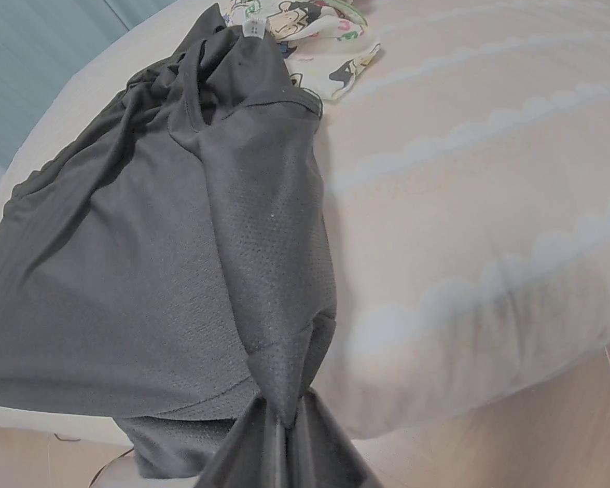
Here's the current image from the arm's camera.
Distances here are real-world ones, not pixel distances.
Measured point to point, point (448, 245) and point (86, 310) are 0.218 m apart.
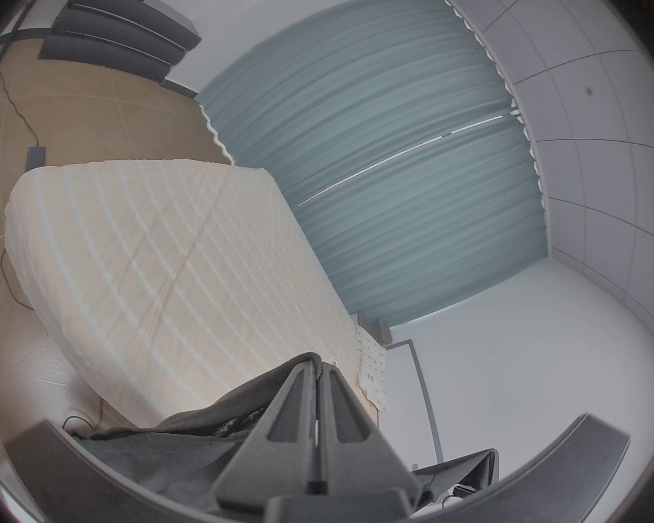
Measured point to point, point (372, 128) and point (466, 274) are 1.722 m apart.
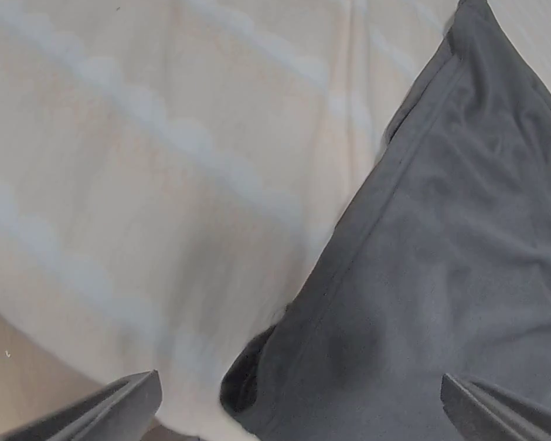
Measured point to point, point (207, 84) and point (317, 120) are 0.059 m apart.
